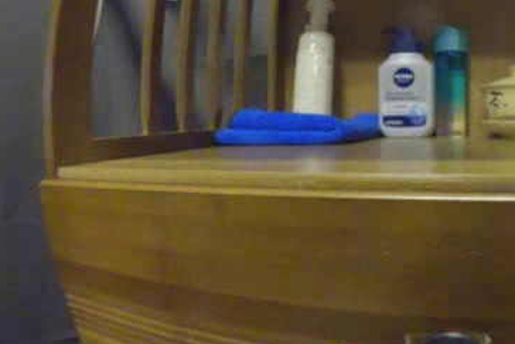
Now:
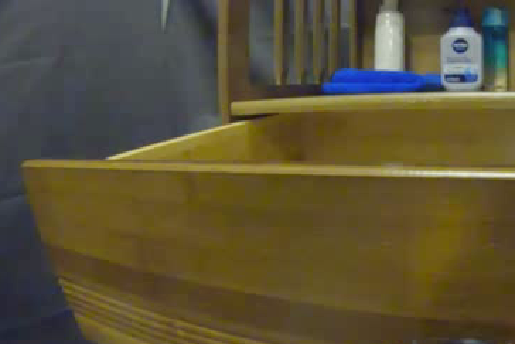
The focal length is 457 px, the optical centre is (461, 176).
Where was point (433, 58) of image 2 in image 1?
[369, 94]
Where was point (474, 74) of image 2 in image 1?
[422, 115]
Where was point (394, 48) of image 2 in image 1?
[319, 80]
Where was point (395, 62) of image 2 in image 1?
[319, 99]
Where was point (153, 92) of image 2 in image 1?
hidden
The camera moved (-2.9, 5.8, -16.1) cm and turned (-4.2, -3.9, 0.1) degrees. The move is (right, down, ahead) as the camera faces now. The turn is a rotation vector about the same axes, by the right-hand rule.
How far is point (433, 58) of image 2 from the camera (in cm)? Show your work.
Same point in image 1: (369, 94)
Lens distortion: too large to triangulate
Depth by eye ≈ 68.9 cm
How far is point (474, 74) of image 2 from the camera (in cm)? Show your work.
Same point in image 1: (422, 115)
Lens distortion: too large to triangulate
Depth by eye ≈ 64.2 cm
